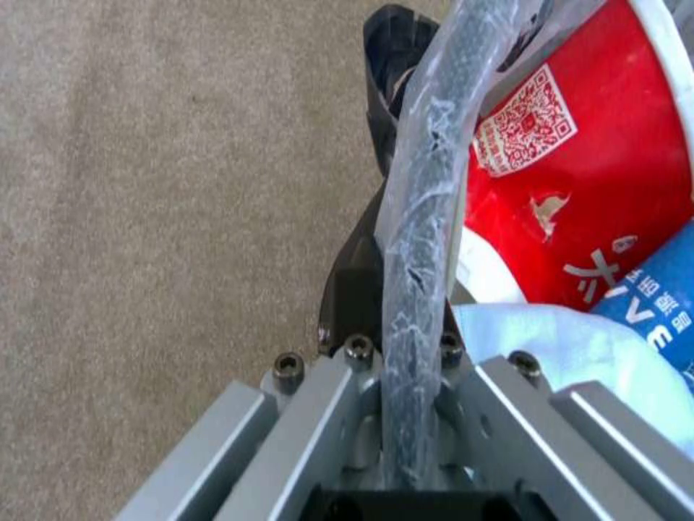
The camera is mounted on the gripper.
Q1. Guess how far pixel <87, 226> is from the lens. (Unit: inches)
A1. approx. 15.6 in

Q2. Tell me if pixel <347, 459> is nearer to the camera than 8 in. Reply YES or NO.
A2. YES

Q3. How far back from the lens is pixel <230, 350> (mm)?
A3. approx. 384 mm

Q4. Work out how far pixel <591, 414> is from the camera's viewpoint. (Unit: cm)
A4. approx. 7.6 cm

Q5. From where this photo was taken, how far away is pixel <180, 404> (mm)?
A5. approx. 362 mm

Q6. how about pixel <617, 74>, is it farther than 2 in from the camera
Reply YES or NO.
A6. YES

